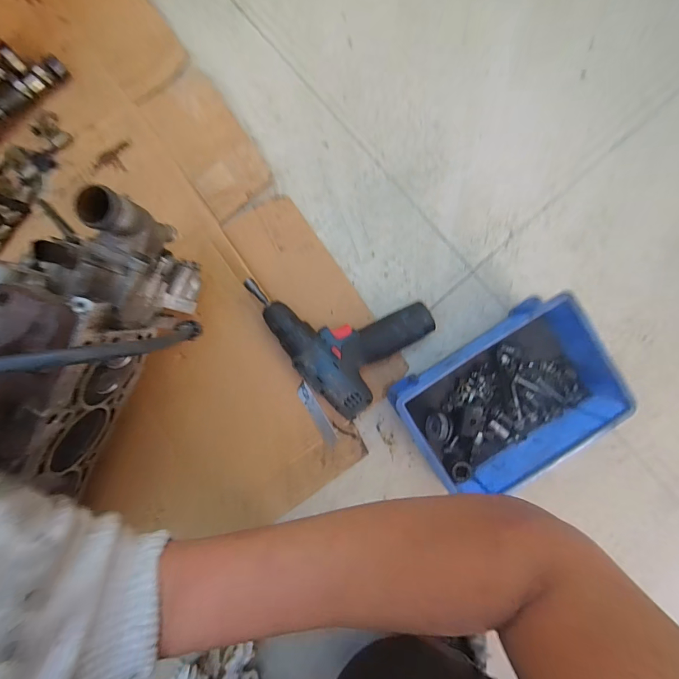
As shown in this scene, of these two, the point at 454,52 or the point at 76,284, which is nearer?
the point at 76,284

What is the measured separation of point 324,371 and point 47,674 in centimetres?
34.4

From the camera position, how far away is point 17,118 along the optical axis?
520mm

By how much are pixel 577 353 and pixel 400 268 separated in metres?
0.257

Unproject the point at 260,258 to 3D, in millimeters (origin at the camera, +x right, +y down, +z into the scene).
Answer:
(-110, -113, 526)

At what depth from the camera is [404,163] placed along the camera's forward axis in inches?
21.10

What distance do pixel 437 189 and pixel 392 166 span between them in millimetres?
72

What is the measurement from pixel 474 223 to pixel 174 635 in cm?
54.0

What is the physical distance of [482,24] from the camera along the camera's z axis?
0.542m

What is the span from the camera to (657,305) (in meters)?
0.534

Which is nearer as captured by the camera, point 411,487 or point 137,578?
point 137,578

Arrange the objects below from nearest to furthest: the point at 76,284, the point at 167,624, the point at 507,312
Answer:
the point at 167,624
the point at 76,284
the point at 507,312

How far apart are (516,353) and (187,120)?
562 millimetres

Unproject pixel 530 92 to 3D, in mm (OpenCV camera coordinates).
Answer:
(274, -353, 540)

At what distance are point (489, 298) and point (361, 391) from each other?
8.93 inches

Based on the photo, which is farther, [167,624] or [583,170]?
[583,170]

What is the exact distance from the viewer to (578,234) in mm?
533

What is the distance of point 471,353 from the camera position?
43.9cm

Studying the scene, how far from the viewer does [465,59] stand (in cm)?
54.2

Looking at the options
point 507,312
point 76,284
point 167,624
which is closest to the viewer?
point 167,624

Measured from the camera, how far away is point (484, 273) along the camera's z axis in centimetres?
53.4

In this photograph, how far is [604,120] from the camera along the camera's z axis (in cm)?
51.7

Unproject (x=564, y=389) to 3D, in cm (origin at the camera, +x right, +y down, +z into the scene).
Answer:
(30.8, 6.9, 51.5)
